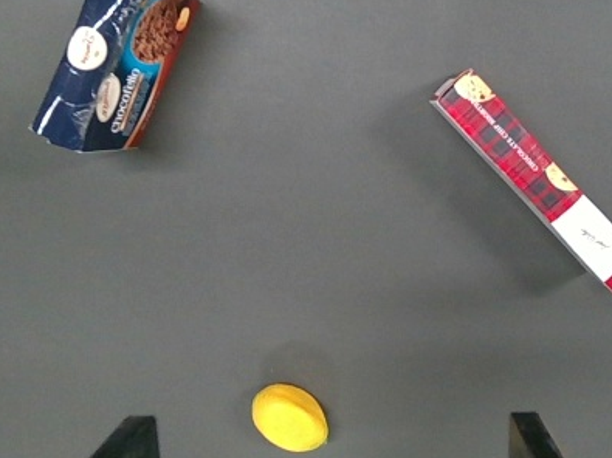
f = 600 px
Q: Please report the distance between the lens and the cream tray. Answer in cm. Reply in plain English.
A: I can't spot any cream tray.
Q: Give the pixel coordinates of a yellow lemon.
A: (x=290, y=418)
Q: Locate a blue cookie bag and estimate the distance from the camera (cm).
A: (x=109, y=51), 49 centimetres
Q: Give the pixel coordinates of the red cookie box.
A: (x=539, y=181)
